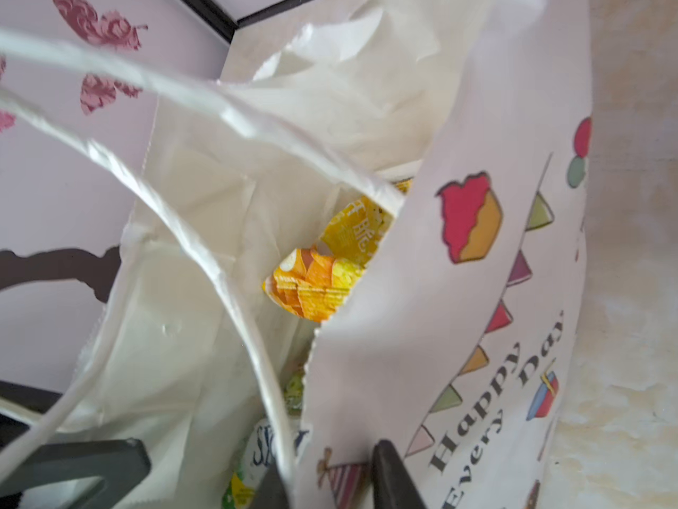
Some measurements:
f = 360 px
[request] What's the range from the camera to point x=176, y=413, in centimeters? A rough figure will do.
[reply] 18 centimetres
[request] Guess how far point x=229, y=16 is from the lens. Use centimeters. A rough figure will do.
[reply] 73 centimetres
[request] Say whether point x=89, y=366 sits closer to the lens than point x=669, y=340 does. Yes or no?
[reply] yes
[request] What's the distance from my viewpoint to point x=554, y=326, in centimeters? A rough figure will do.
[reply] 14 centimetres
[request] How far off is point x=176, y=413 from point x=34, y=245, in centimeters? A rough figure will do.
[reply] 58 centimetres
